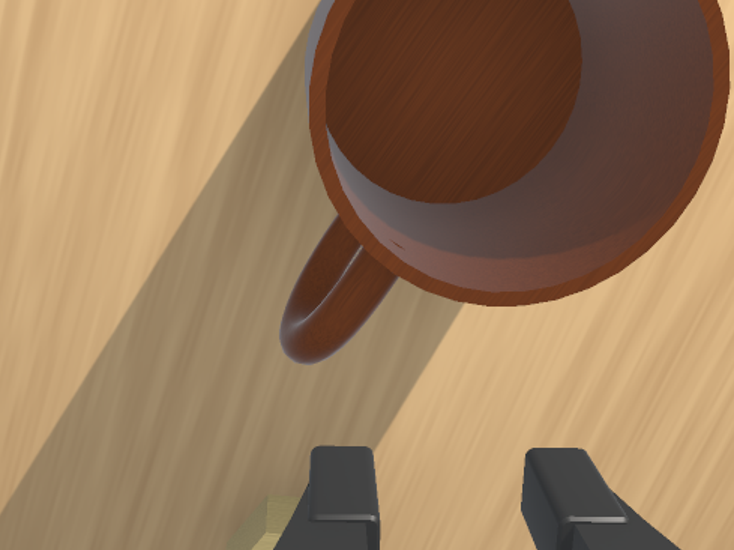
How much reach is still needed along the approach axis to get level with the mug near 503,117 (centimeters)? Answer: about 10.4 centimeters
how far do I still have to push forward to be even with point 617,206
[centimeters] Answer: about 4.9 centimeters
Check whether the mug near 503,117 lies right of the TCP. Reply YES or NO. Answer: YES
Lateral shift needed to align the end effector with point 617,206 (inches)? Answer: right by 1.6 inches
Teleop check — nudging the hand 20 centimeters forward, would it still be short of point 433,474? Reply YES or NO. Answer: NO
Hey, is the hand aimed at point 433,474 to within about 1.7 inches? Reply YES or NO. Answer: NO
